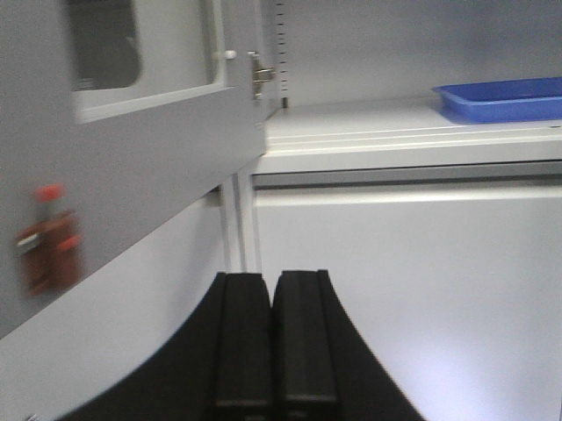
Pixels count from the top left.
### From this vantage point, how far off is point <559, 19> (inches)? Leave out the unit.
34.2

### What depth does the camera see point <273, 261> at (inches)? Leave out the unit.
25.1

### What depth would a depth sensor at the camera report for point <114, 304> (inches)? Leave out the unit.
24.7

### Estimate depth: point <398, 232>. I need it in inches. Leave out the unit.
23.3

